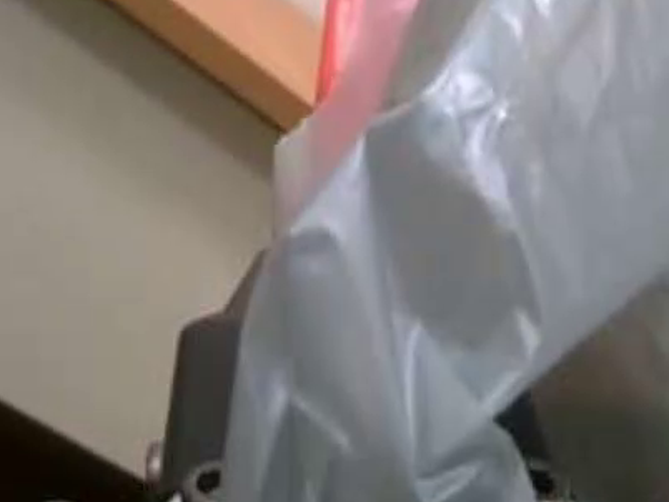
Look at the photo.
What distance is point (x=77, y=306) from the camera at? 13.1 inches.
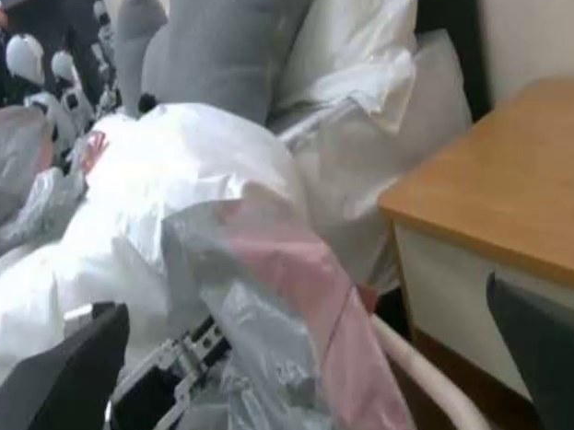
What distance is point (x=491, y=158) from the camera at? 21.8 inches.
